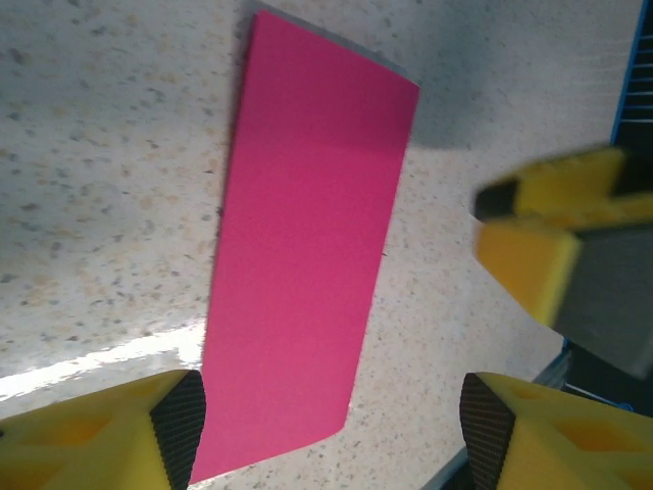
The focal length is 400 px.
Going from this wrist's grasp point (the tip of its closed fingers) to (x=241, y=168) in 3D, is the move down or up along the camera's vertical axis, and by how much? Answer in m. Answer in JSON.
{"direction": "up", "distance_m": 0.063}

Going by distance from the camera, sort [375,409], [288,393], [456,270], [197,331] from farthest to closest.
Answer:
[456,270] → [375,409] → [288,393] → [197,331]

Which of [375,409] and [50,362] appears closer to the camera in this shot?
[50,362]

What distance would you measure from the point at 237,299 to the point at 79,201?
2.75 inches

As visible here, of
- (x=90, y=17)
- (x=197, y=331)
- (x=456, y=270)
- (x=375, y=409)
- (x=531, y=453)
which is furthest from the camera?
(x=456, y=270)

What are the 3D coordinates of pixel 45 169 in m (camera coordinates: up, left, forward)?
(0.021, 0.079, 0.110)

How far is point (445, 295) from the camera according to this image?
0.968 feet

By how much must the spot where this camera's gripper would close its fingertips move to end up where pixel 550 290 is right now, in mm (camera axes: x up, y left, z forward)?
(19, -74, 39)

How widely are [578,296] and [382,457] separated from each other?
20.9 cm

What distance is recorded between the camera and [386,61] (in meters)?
0.195

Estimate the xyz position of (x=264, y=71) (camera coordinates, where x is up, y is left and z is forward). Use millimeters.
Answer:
(65, 23, 150)

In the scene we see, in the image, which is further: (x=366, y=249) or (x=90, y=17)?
(x=366, y=249)

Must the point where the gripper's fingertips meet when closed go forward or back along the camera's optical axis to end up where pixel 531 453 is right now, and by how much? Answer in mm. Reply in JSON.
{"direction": "back", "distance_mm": 30}

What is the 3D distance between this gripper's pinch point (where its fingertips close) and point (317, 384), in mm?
127

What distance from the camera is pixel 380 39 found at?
0.189m

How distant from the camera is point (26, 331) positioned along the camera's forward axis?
0.378 feet

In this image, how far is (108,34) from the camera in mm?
113

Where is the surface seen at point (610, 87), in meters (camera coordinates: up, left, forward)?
(0.191, -0.346, 0.478)

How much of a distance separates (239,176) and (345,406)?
15.6 cm

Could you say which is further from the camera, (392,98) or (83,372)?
(392,98)

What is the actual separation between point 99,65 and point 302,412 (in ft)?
0.586

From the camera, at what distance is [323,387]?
0.217m

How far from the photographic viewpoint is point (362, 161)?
0.198 m

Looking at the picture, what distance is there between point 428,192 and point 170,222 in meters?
0.162

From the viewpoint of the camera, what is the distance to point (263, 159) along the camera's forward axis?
15.9cm

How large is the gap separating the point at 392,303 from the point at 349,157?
10.0cm

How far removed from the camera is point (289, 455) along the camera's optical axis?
0.211 m
